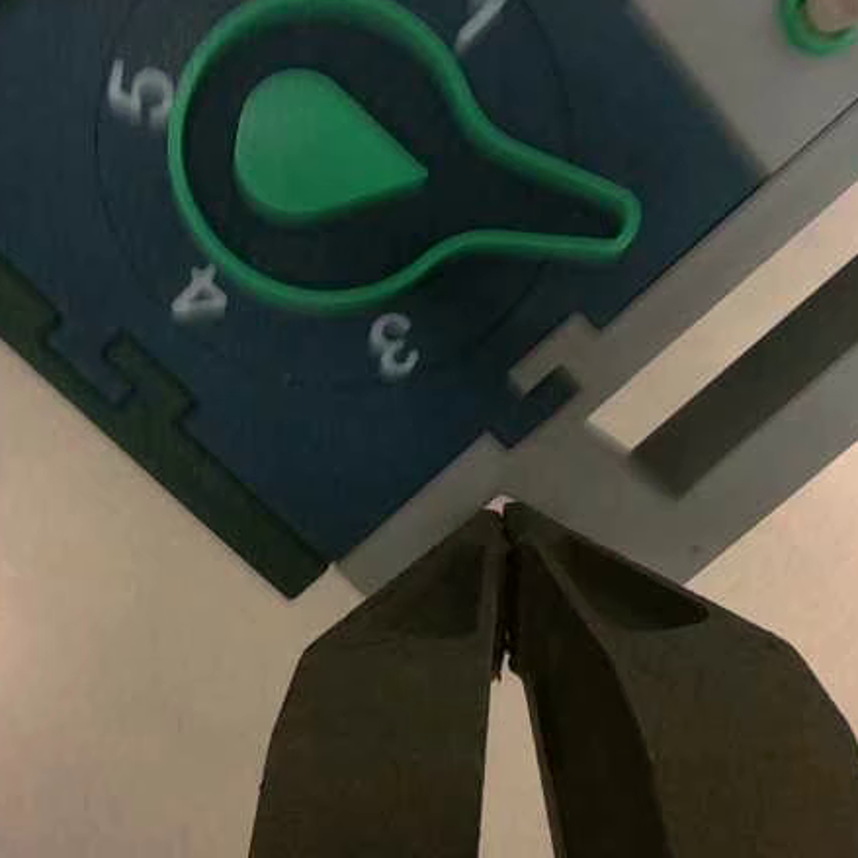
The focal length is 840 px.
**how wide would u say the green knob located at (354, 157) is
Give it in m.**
0.024 metres

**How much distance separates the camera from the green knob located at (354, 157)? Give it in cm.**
13.1 centimetres

